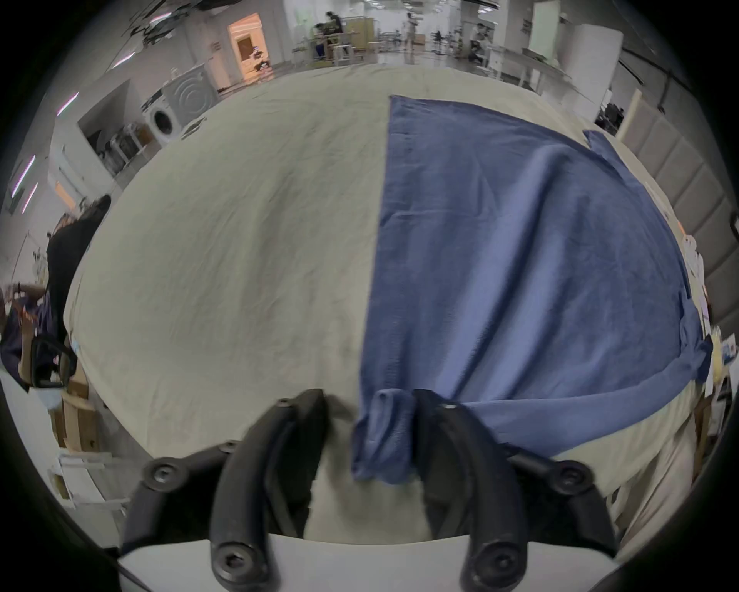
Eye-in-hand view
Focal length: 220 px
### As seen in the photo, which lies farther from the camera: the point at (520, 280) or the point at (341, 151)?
the point at (341, 151)

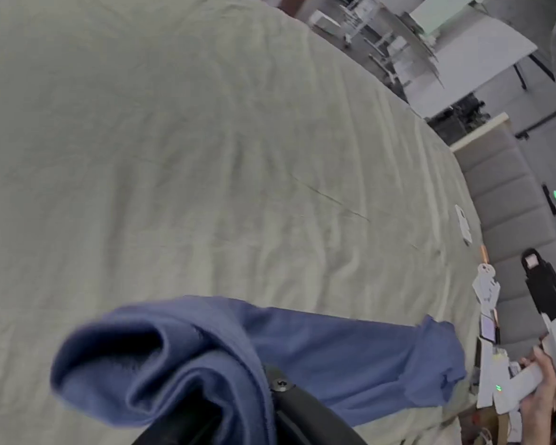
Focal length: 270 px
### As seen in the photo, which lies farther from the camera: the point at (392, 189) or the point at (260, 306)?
the point at (392, 189)

